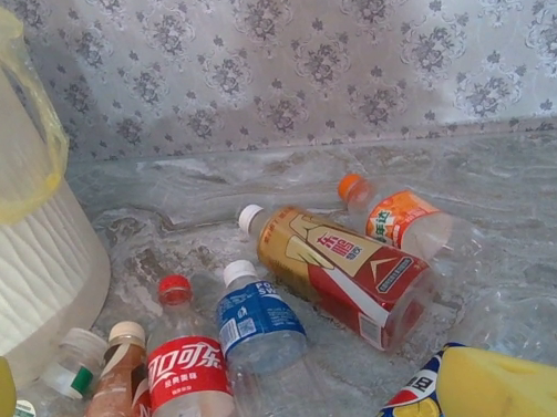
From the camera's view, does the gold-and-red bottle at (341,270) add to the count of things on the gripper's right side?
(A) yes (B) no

(A) yes

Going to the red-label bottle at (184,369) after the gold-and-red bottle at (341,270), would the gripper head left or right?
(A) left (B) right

(A) left

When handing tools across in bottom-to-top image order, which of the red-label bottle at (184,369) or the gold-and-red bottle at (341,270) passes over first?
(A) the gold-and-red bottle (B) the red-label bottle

(B) the red-label bottle

